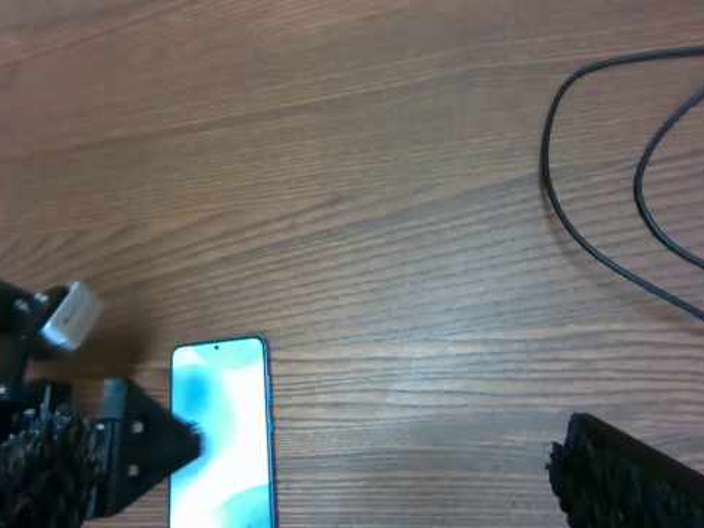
**Question:** Could you estimate how far the spot at pixel column 132, row 219 is from the camera? I need it in cm. Reply in plain English.
**Answer:** Depth: 40.4 cm.

**Question:** i need the depth for the spot at pixel column 533, row 365
I need it in cm. Reply in plain English.
**Answer:** Looks like 32.4 cm.

**Question:** Quick one: depth of the spot at pixel column 434, row 40? I need it in cm. Reply in plain English.
**Answer:** The spot at pixel column 434, row 40 sits about 41.7 cm away.

**Question:** Who's closer to the camera, the spot at pixel column 2, row 437 or the spot at pixel column 669, row 178? Reply in plain English.
**Answer:** I'd say the spot at pixel column 2, row 437.

**Question:** i need the depth for the spot at pixel column 647, row 43
I need it in cm. Reply in plain English.
**Answer:** Around 38.7 cm.

